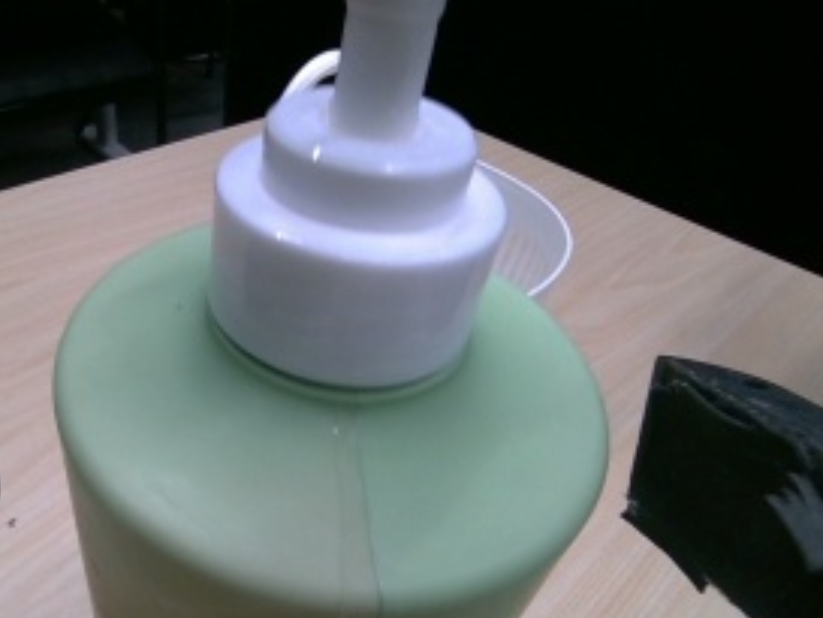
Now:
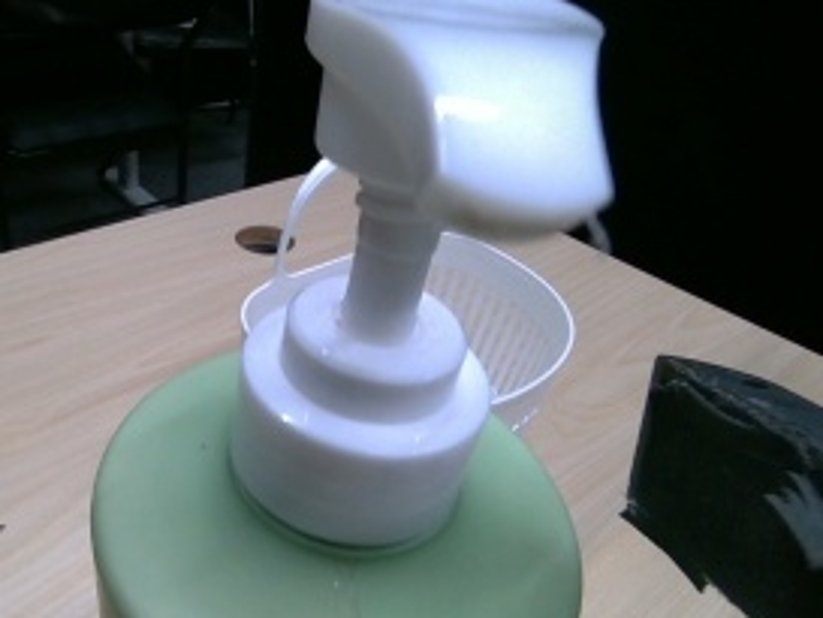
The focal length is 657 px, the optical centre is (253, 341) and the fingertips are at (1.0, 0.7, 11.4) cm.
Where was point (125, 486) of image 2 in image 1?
[90, 352]
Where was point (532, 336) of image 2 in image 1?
[528, 254]
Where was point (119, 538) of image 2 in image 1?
[83, 404]
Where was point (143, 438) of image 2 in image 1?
[111, 304]
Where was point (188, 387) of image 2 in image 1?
[162, 255]
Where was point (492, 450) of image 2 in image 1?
[504, 307]
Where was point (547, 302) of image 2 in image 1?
[544, 215]
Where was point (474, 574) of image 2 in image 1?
[485, 423]
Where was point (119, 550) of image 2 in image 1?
[83, 416]
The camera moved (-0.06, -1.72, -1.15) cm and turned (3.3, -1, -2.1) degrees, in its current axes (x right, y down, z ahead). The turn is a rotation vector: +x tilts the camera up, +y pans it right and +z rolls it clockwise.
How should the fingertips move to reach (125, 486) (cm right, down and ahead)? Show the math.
Match in image 1: (90, 352)
Lens distortion: small
Corrected for the turn = (90, 352) rotated by (-3.3, 1, 2.1) degrees = (101, 384)
Parallax in y = 384 - 486 = -102 px
Pixels from centre = 384 - 341 = 43 px
Depth = (focal length × move down - pixels from centre × move ahead) / parallax = (657 × (-1.72) - 43 × (-1.15)) / (-102) = (-1130.04 - (-49.45)) / (-102) = -1080.59 / (-102) = 10.6 cm
Right of the camera = (x - centre x) × depth / focal length = (125 - 253) × 10.6 / 657 = -2.1 cm
Down from the camera = (y - centre y) × depth / focal length = (486 - 341) × 10.6 / 657 = 2.3 cm
Offset = (right, down, depth) - fingertips = (-2.1, 2.3, 10.6) - (1.0, 0.7, 11.4) = (-3.1, 1.6, -0.8) cm
Is that point where the fingertips would close? maybe
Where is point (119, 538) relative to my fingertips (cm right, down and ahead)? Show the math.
Match in image 1: (83, 404)
Lens distortion: small
Corrected for the turn = (83, 404) rotated by (-3.3, 1, 2.1) degrees = (91, 436)
Parallax in y = 436 - 538 = -102 px
Pixels from centre = 436 - 341 = 95 px
Depth = (focal length × move down - pixels from centre × move ahead) / parallax = (657 × (-1.72) - 95 × (-1.15)) / (-102) = (-1130.04 - (-109.25)) / (-102) = -1020.79 / (-102) = 10.0 cm
Right of the camera = (x - centre x) × depth / focal length = (119 - 253) × 10.0 / 657 = -2.0 cm
Down from the camera = (y - centre y) × depth / focal length = (538 - 341) × 10.0 / 657 = 3.0 cm
Offset = (right, down, depth) - fingertips = (-2.0, 3.0, 10.0) - (1.0, 0.7, 11.4) = (-3.0, 2.3, -1.4) cm
Is that point where the fingertips would close? maybe
